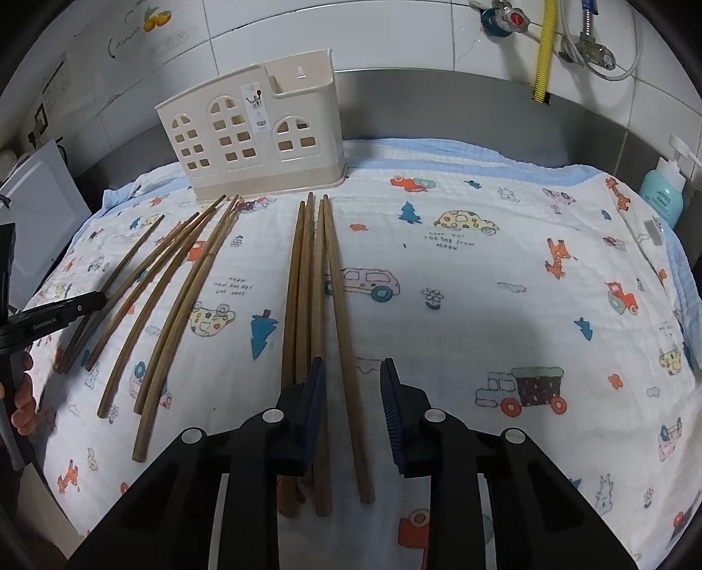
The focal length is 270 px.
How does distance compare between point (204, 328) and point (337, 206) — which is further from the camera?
point (337, 206)

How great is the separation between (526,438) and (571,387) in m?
0.090

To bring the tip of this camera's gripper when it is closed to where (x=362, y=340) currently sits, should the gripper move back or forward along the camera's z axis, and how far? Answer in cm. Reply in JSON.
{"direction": "forward", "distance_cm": 2.1}

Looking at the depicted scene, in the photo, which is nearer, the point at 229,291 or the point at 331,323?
the point at 331,323

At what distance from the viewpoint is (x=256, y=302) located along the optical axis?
0.569ft

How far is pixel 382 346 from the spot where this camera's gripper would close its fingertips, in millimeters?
26

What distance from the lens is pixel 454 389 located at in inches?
4.94

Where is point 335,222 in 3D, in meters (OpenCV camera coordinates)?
(-0.013, -0.063, 0.220)

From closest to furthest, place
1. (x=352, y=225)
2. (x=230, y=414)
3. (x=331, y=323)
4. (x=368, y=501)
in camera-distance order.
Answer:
(x=368, y=501) → (x=230, y=414) → (x=331, y=323) → (x=352, y=225)

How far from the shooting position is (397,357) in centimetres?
14.1

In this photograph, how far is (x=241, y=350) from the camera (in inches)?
5.99

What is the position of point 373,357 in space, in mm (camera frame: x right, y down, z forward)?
(12, 32, 143)

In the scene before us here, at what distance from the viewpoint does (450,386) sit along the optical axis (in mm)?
127

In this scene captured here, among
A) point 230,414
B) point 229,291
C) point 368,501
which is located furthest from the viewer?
point 229,291

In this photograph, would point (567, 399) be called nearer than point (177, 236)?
Yes

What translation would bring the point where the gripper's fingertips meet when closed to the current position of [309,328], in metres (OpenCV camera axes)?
(-0.025, -0.019, 0.028)

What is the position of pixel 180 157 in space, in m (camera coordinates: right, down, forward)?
(-0.199, -0.165, 0.239)

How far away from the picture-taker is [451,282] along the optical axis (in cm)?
16.8

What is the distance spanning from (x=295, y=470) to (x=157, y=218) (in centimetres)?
37.0

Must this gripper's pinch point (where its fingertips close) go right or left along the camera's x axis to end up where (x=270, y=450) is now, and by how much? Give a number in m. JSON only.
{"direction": "left", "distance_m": 0.024}

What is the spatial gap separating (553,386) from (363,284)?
135 millimetres

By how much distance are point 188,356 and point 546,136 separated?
1.573ft

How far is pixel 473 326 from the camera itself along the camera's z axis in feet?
0.481

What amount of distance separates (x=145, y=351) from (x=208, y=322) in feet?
0.206

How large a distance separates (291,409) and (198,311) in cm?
13.3

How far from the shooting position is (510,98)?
0.231 meters

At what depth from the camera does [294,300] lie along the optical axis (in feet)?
0.550
